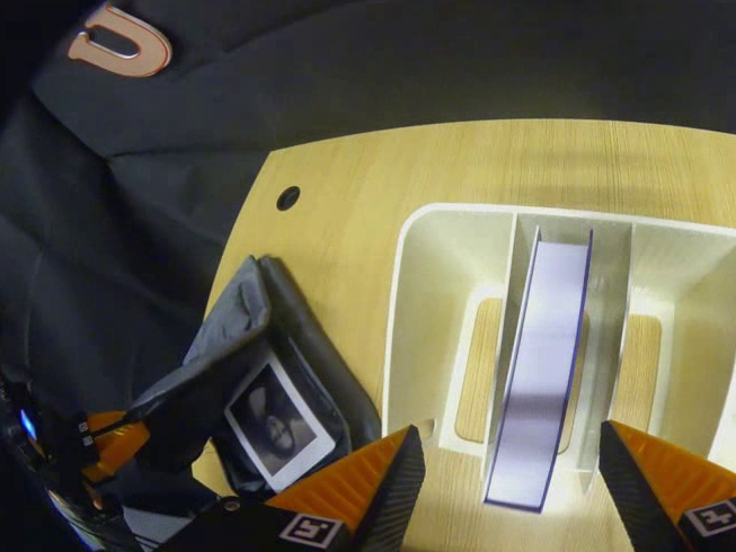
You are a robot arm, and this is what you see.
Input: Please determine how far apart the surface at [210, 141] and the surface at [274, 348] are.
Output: Close to 55.6 centimetres.
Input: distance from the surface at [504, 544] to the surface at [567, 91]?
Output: The distance is about 63.4 centimetres.
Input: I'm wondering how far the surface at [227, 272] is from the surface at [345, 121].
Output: 39.7 centimetres or so.
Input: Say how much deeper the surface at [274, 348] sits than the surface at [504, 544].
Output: Approximately 21.3 centimetres.
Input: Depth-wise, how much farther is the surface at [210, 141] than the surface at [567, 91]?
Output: Something like 36.1 centimetres.
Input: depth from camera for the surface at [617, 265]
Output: Approximately 23.5 centimetres.
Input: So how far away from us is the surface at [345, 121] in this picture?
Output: It's roughly 58.7 centimetres from the lens.
